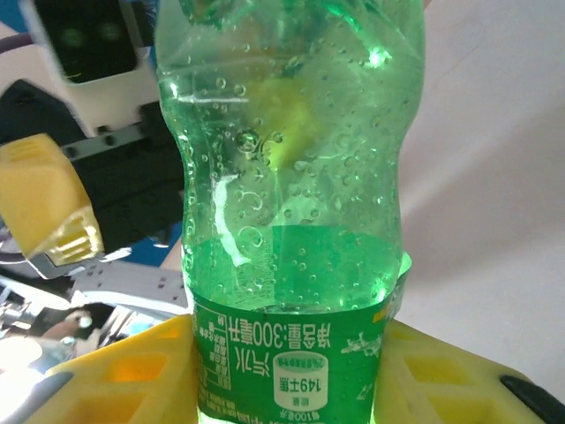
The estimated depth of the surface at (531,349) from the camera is 29.6 cm.
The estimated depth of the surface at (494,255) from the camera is 35.7 cm.
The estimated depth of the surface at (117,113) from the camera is 19.1 cm.
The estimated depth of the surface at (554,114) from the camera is 38.0 cm.
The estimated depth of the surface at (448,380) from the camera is 7.2 cm.
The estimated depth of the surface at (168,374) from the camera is 6.6 cm.
